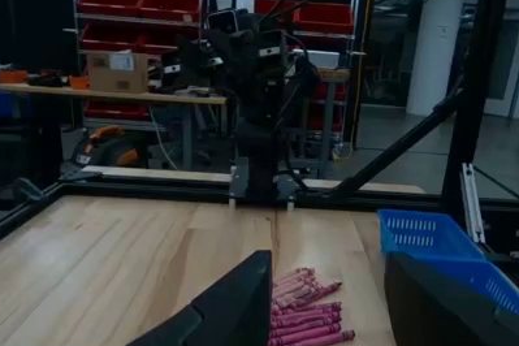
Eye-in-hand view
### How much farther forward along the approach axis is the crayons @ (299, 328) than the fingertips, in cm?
Around 27.3 cm forward.

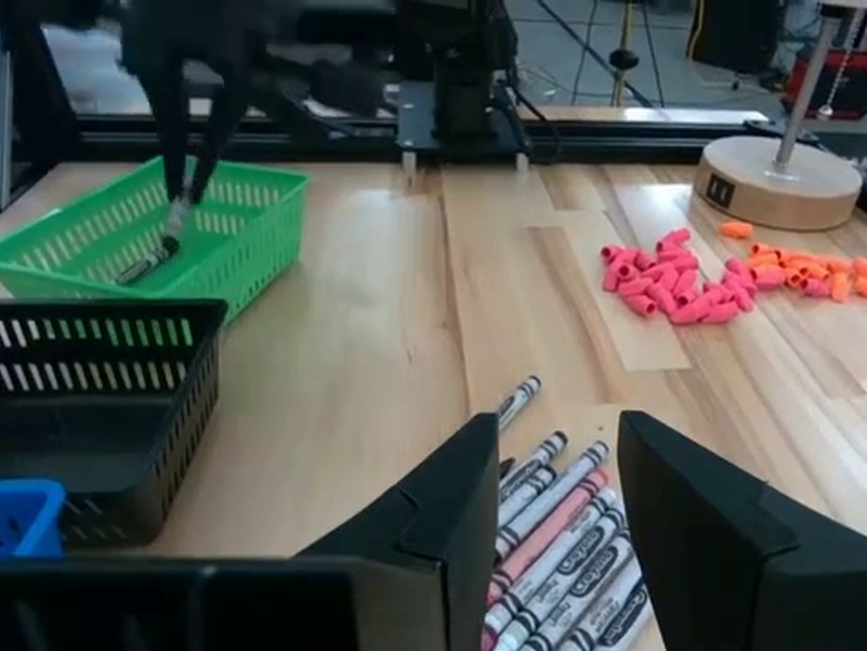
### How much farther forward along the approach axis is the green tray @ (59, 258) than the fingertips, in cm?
Around 23.1 cm forward.

